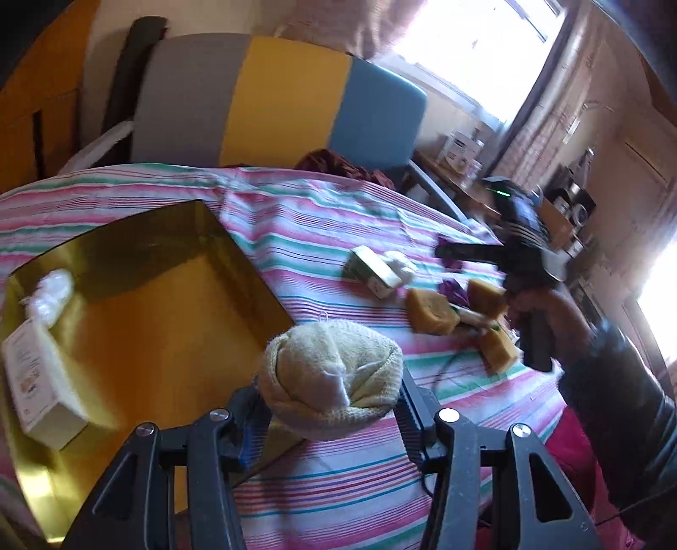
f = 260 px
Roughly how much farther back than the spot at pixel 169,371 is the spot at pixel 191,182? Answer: That's about 7.1 inches.
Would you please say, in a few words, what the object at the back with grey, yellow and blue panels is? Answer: The padded backrest of a seat
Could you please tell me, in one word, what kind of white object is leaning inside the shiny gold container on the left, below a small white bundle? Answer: Box
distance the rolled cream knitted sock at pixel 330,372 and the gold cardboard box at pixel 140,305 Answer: Somewhere around 9.4 inches.
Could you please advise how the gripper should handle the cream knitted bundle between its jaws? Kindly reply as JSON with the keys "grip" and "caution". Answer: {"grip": "gentle but steady squeeze from both sides", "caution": "avoid snagging the knit or letting the bundle unroll"}
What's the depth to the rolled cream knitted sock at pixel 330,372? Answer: Roughly 3.0 inches.
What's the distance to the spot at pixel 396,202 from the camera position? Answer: Around 22.5 inches.
